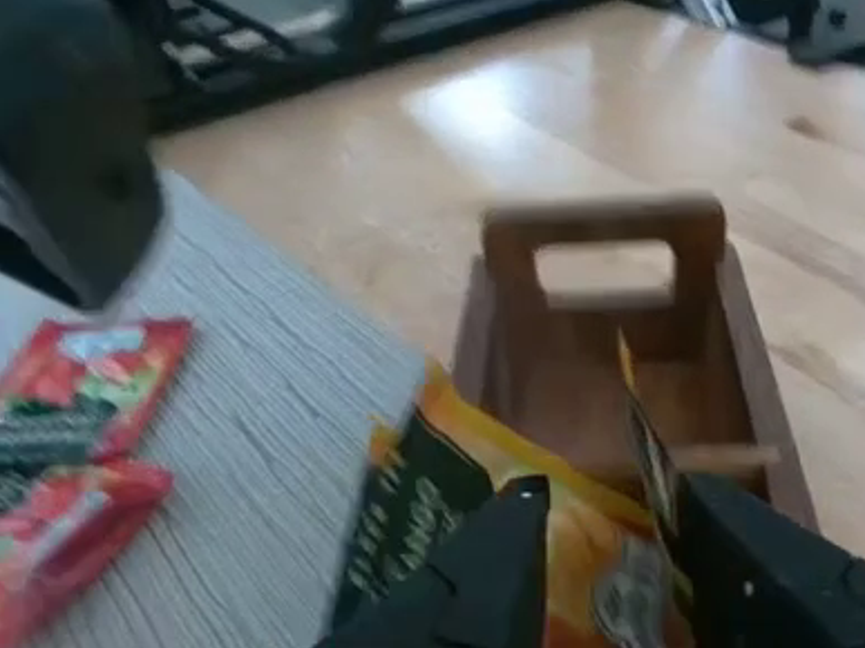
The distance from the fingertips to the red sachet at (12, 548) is 19 centimeters.
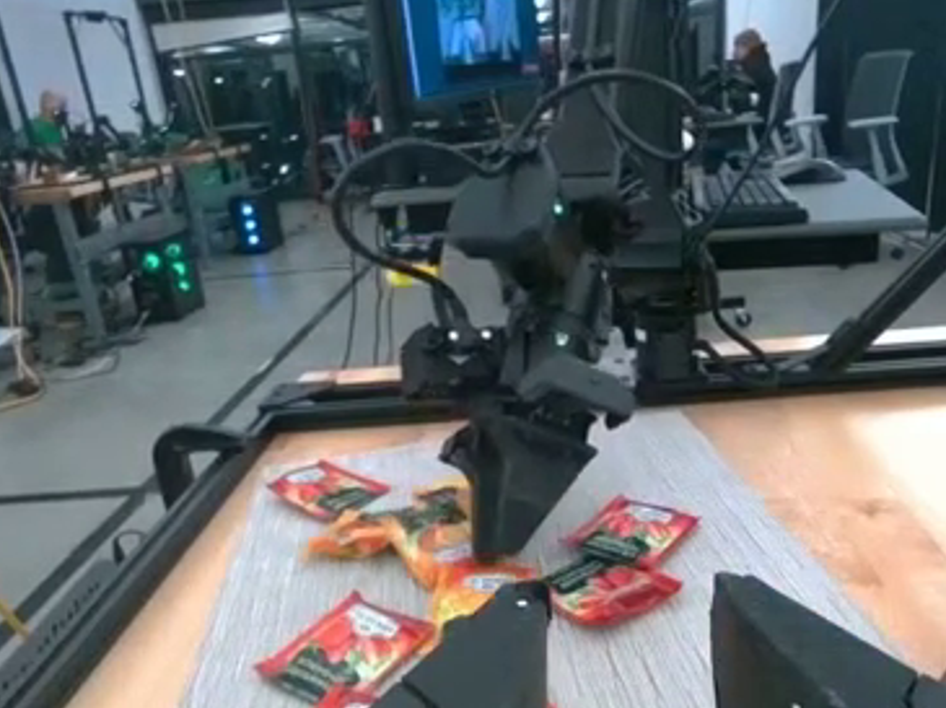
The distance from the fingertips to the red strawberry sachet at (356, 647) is 37 centimeters.
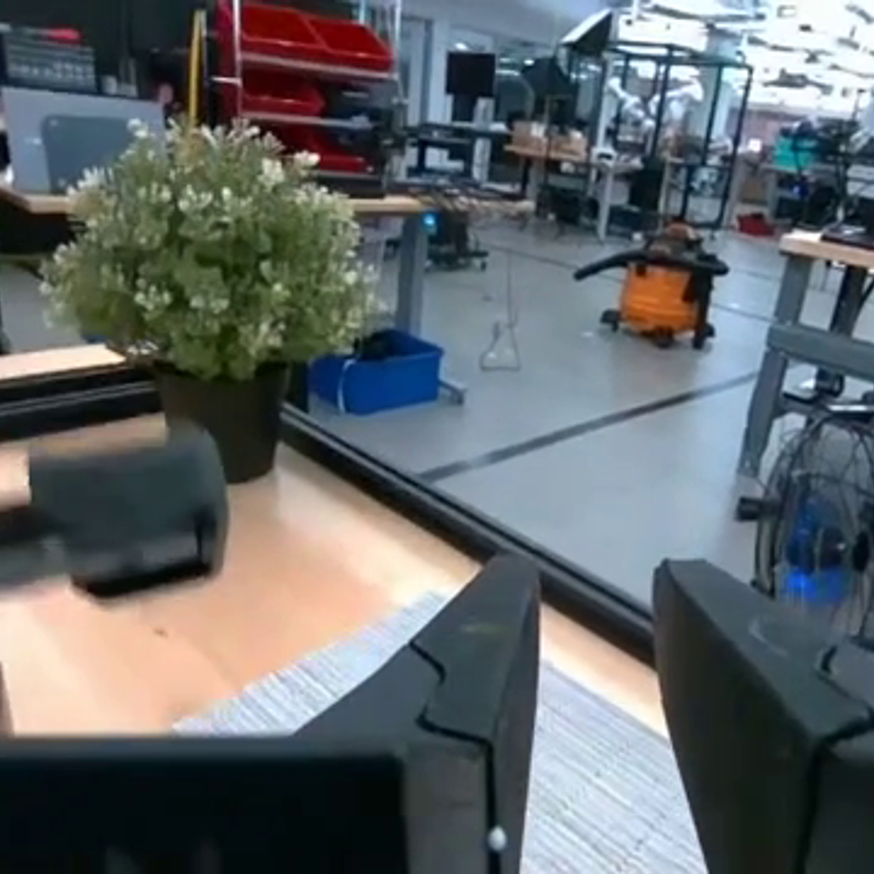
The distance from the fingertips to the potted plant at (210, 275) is 37 centimeters.
